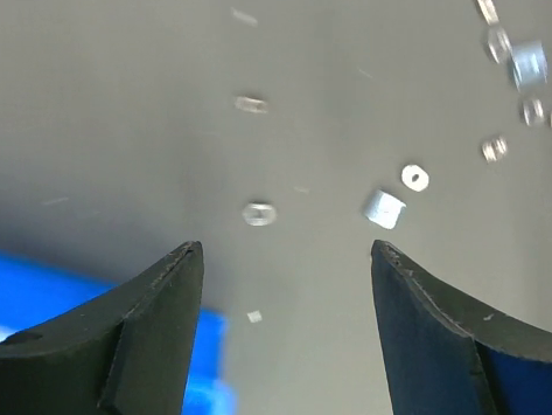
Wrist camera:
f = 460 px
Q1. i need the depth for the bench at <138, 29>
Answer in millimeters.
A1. 255 mm

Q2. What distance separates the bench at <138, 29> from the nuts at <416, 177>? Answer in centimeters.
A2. 18.9 cm

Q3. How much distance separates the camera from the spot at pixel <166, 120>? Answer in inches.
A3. 10.6 in

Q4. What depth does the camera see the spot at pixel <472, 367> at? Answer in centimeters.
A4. 6.7 cm

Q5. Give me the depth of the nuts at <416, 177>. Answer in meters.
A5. 0.288 m

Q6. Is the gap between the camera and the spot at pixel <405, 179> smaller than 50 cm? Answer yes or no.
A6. yes

